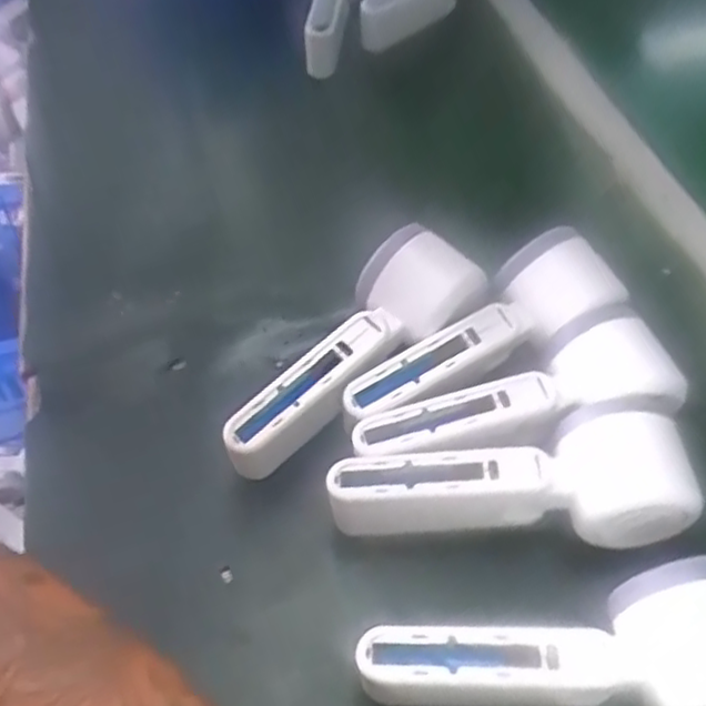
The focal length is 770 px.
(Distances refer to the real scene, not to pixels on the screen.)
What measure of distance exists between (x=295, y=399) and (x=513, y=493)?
0.112 meters

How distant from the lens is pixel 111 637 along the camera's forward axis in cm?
29.0

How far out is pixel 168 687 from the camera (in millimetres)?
275

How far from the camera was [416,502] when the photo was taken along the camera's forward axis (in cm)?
35.2

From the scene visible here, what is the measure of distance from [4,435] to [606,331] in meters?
0.735

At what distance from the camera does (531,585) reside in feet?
1.186

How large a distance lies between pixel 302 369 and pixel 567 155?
576 millimetres

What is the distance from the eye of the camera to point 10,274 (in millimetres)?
1003

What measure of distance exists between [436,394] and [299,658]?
13.9cm

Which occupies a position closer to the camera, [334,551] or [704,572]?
[704,572]

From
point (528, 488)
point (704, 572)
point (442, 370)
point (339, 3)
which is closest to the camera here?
point (704, 572)

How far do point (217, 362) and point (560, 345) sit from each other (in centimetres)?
18.8

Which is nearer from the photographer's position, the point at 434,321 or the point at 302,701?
the point at 302,701

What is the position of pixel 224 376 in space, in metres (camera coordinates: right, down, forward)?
(-0.071, 0.013, 0.428)

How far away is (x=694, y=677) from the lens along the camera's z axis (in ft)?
0.958

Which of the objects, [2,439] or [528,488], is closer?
[528,488]

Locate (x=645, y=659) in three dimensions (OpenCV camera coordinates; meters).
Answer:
(0.115, 0.120, 0.301)

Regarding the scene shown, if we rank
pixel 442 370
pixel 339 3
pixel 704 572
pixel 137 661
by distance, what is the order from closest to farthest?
pixel 137 661, pixel 704 572, pixel 442 370, pixel 339 3

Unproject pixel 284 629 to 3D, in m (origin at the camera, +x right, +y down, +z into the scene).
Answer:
(-0.031, 0.124, 0.345)

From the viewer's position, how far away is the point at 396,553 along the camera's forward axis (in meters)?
0.364

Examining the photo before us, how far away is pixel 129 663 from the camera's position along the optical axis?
27.9 centimetres

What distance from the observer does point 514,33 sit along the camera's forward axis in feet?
2.373

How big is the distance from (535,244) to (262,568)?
0.706ft
